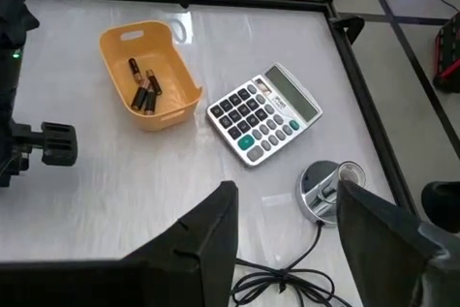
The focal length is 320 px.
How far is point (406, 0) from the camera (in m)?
2.354
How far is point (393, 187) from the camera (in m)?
0.509
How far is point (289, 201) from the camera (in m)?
0.462
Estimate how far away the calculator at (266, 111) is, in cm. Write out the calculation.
Physical size ≈ 14.7 cm
Edges: (227, 140), (302, 86)
Apparent size = √((302 - 227)² + (140 - 86)²) = 92 px
Distance from the camera = focal length × physical size / apparent size = 320 × 14.7 / 92 = 51.1 cm
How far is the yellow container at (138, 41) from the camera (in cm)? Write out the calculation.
Physical size ≈ 16.0 cm
Edges: (125, 26), (176, 123)
Apparent size = √((176 - 125)² + (123 - 26)²) = 110 px
Distance from the camera = focal length × physical size / apparent size = 320 × 16.0 / 110 = 46.5 cm
